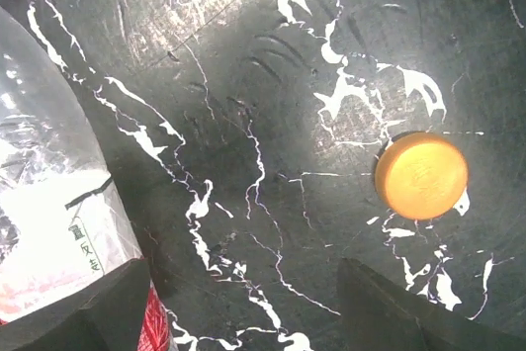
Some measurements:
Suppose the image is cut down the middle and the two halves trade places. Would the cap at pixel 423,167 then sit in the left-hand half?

yes

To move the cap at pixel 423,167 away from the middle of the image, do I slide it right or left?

right

